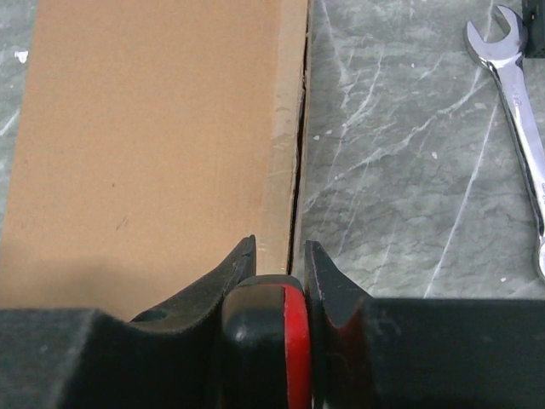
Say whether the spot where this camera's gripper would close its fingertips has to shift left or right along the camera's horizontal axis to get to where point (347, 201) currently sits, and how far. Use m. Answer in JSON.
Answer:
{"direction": "right", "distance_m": 0.054}

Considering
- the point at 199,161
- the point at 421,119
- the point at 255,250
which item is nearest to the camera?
the point at 255,250

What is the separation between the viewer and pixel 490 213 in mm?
273

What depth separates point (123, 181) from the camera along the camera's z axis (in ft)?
0.782

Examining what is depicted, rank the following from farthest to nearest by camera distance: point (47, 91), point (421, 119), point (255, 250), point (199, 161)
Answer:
point (421, 119)
point (47, 91)
point (199, 161)
point (255, 250)

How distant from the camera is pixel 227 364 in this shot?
73 millimetres

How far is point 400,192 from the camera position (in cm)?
28.2

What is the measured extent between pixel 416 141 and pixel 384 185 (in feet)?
0.144

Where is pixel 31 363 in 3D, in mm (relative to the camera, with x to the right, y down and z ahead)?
(-20, 14, 33)

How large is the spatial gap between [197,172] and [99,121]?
7.5 cm

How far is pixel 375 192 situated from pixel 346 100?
77 millimetres

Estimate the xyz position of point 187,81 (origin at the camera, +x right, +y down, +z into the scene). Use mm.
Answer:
(-53, -78, 237)

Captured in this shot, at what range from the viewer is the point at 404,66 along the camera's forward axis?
0.952 feet

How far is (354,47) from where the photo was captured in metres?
0.296

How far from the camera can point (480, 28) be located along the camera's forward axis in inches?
11.29

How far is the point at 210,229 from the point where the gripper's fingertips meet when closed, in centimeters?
8.8

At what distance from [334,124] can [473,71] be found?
12.1 cm

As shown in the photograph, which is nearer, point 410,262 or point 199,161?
point 199,161

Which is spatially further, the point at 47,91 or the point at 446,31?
the point at 446,31

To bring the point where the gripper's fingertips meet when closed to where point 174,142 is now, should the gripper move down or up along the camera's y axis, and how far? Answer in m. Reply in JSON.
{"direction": "up", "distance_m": 0.057}

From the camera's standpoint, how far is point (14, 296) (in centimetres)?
24.9

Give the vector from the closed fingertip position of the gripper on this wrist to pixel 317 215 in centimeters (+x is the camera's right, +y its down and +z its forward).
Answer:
(3.0, -1.0, 13.8)

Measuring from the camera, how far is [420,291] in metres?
0.274

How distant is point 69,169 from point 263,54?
14.6 cm

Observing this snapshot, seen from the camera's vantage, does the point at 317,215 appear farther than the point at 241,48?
Yes

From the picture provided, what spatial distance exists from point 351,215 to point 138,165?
0.512 feet

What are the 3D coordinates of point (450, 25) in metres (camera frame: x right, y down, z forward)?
(0.146, -0.146, 0.289)
